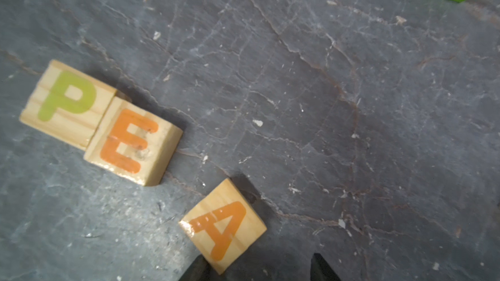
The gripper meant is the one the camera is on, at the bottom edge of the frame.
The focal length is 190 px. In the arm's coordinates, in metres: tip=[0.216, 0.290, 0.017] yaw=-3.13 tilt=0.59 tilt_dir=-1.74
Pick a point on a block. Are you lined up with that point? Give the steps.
Block: at (223, 226)
Where the gripper would land: (260, 263)
Offset right in the picture ≈ -0.020 m
Offset up in the picture ≈ 0.022 m
Picture right, in the arm's axes = (cos(yaw), sin(yaw)) = (cos(-3.13), sin(-3.13)) = (-1.000, -0.012)
Picture up, in the arm's axes = (-sin(yaw), cos(yaw)) = (0.012, -1.000)
Move = offset right × picture right + offset up × picture up = -0.020 × (-1.000, -0.012) + 0.022 × (0.012, -1.000) = (0.020, -0.022) m
New position = tip + move = (0.216, 0.290) + (0.020, -0.022) = (0.236, 0.268) m
Length of the move = √(0.020² + (-0.022)²) = 0.030 m
Lined up (within 0.02 m)? 0.030 ≥ 0.02, so no
